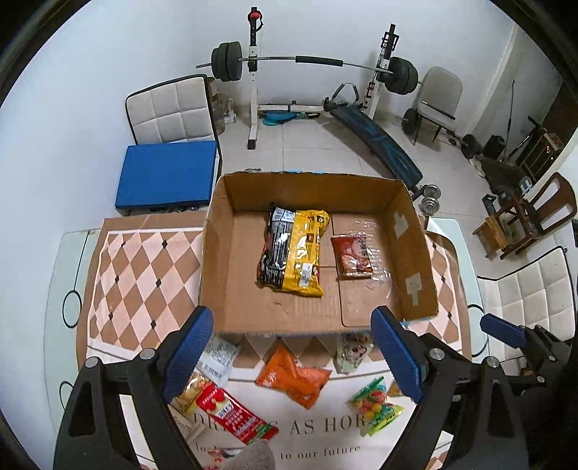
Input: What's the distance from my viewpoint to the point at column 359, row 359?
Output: 13in.
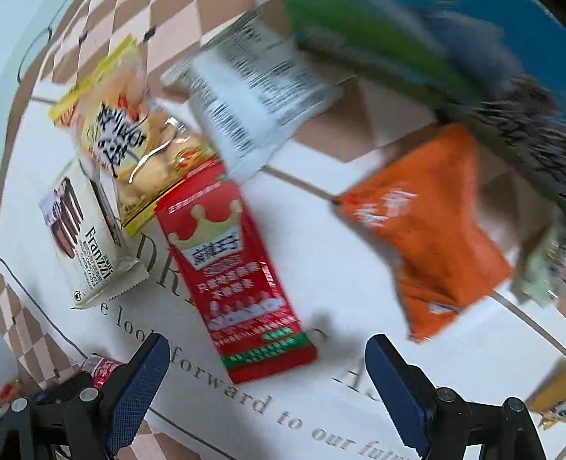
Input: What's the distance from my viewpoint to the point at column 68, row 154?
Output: 9in.
